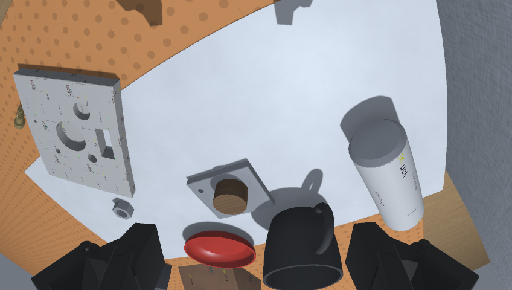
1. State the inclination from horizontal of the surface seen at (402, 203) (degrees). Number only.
2
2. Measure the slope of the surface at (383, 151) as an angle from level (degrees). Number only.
90
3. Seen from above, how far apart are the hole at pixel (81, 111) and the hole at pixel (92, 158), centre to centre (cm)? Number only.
6.4
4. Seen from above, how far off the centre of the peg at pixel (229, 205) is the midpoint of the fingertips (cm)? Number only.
12.3
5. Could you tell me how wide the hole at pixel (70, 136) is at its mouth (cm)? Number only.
4.1
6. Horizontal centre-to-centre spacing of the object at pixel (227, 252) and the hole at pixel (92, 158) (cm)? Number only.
22.3
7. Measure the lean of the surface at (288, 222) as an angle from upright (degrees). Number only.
9
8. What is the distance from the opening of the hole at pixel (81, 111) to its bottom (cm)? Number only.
0.7
